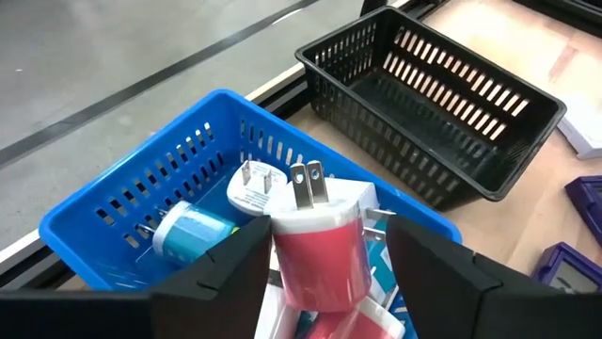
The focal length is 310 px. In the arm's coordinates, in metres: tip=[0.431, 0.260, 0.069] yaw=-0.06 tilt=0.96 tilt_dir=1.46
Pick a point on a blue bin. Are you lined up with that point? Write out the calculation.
Blue bin: at (122, 201)
Spot straight below the gripper: (331, 225)
Offset right in the picture ≈ -0.097 m
Offset up in the picture ≈ 0.026 m
Picture right, in the arm's axes = (cos(yaw), sin(yaw)) = (cos(-0.06), sin(-0.06)) = (0.998, -0.060)
Picture up, in the arm's axes = (-sin(yaw), cos(yaw)) = (0.060, 0.998)
Move = offset right × picture right + offset up × picture up = -0.097 × (0.998, -0.060) + 0.026 × (0.060, 0.998) = (-0.095, 0.032) m
New position = tip + move = (0.431, 0.260) + (-0.095, 0.032) = (0.336, 0.292) m
Distance to move = √((-0.095)² + 0.032²) = 0.100 m
Lined up (within 0.02 m)? 0.100 ≥ 0.02, so no
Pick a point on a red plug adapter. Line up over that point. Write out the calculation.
Red plug adapter: at (320, 254)
Spot straight below the gripper: (331, 225)
Offset right in the picture ≈ -0.004 m
Offset up in the picture ≈ -0.011 m
Picture right, in the arm's axes = (cos(yaw), sin(yaw)) = (cos(-0.06), sin(-0.06)) = (0.998, -0.060)
Picture up, in the arm's axes = (-sin(yaw), cos(yaw)) = (0.060, 0.998)
Move = offset right × picture right + offset up × picture up = -0.004 × (0.998, -0.060) + (-0.011) × (0.060, 0.998) = (-0.005, -0.011) m
New position = tip + move = (0.431, 0.260) + (-0.005, -0.011) = (0.426, 0.249) m
Distance to move = √((-0.005)² + (-0.011)²) = 0.012 m
Lined up before moving (within 0.02 m)? 0.012 < 0.02, so yes
